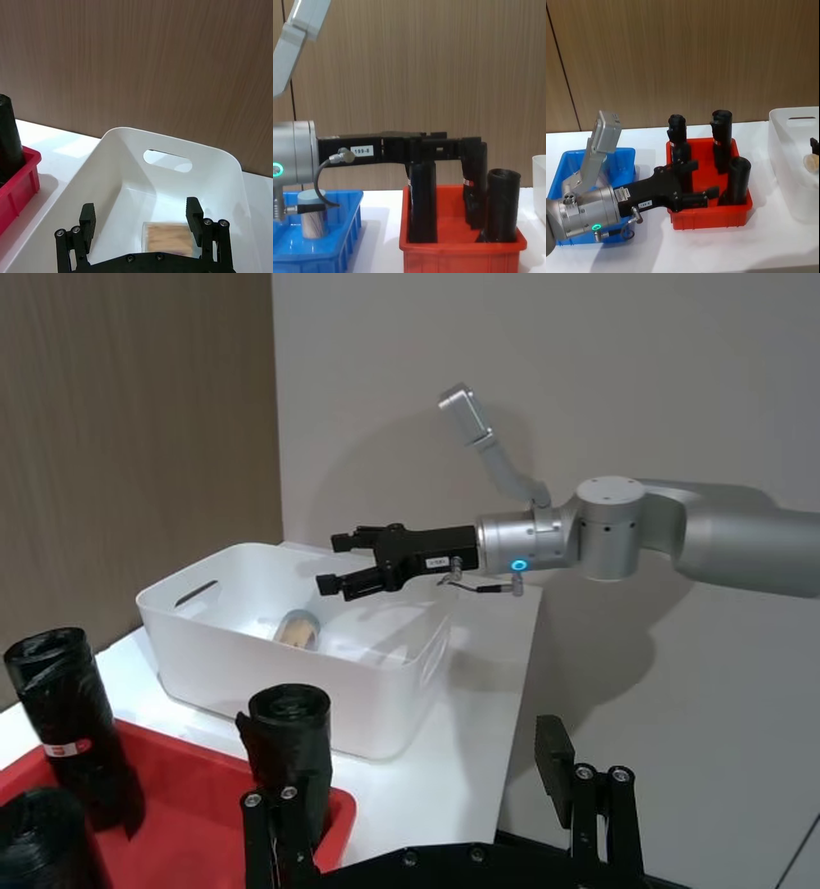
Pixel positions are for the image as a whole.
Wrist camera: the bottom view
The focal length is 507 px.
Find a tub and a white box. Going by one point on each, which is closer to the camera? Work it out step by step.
Tub: pixel (298, 628), depth ≈ 59.1 cm
White box: pixel (281, 662), depth ≈ 44.3 cm
Depths: 44.3 < 59.1
Answer: white box
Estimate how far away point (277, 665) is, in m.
0.446
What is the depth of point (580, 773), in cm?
15.4
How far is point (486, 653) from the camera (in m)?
0.649
